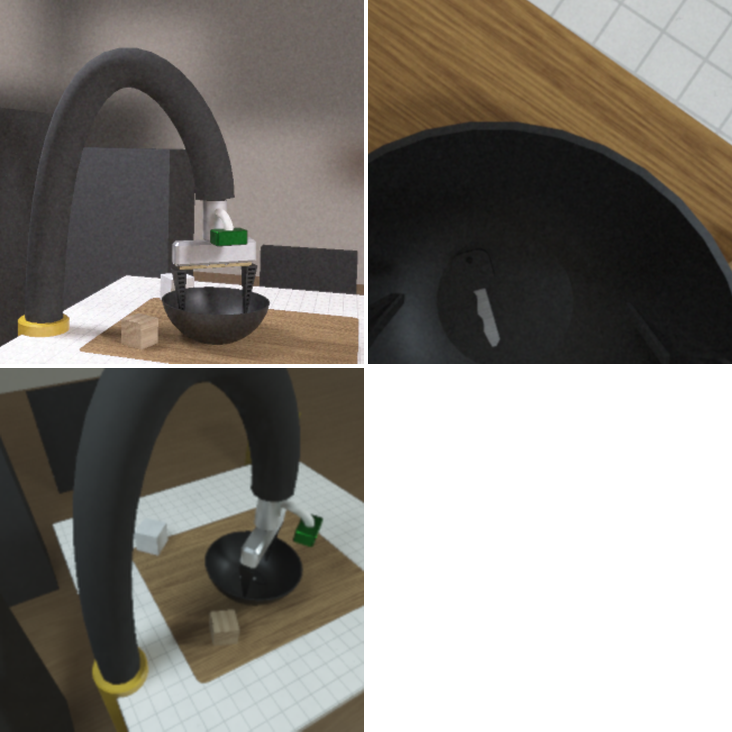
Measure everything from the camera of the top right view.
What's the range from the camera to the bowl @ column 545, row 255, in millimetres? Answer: 173 mm
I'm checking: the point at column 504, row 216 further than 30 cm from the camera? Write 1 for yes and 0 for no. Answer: 0
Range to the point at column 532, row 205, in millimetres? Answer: 163 mm
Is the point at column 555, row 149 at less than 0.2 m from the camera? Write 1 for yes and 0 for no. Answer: 1
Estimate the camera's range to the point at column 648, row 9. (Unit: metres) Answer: 0.172 m
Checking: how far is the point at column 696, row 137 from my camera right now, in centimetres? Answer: 18.0 cm
